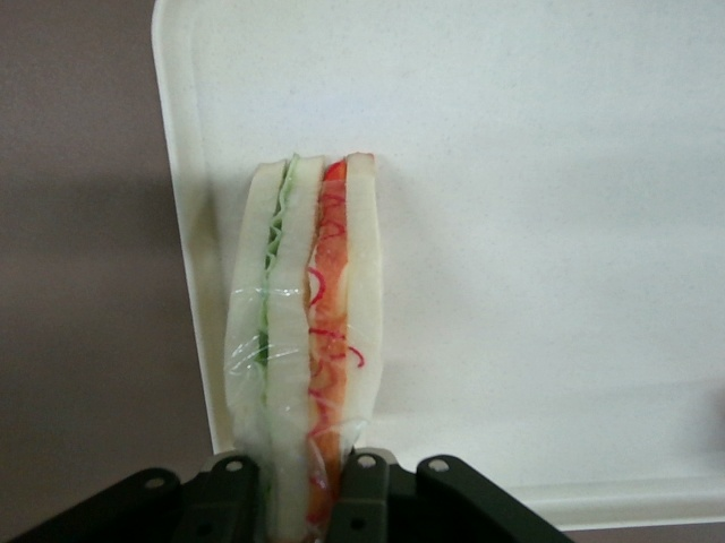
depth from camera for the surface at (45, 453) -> 21.8cm
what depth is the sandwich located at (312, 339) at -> 13.0cm
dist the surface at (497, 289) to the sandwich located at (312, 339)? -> 10.5cm
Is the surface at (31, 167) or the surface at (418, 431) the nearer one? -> The surface at (31, 167)
